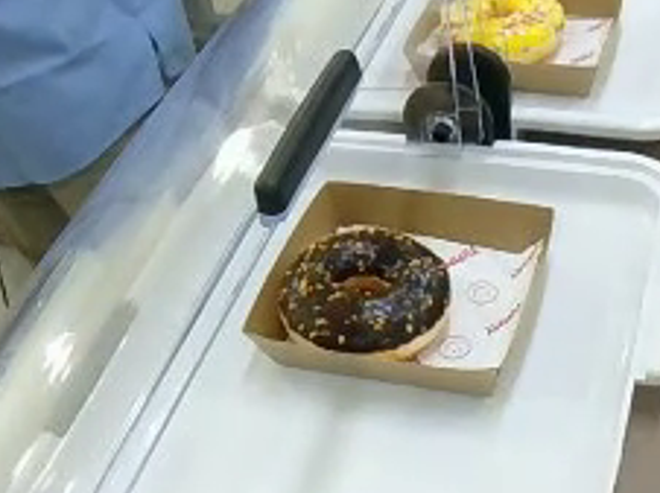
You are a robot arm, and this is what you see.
Hey, quick one: is the shallow brown cardboard tray seen at [500, 226] or the chocolate donut seen at [369, 293] the smaller object in real life? Format: JSON
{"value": "chocolate donut"}
For the chocolate donut seen at [369, 293], the stationary target, which direction must the yellow-iced donut seen at [506, 16] be moved horizontally in the image? Format: JSON
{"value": "left"}
To reach the shallow brown cardboard tray seen at [500, 226], does the chocolate donut seen at [369, 293] need to go left or right, judging by the image? Format: JSON
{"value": "right"}
Using the yellow-iced donut seen at [506, 16] as the origin, is the shallow brown cardboard tray seen at [500, 226] up or down along the image's vertical axis? Format: JSON
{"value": "down"}
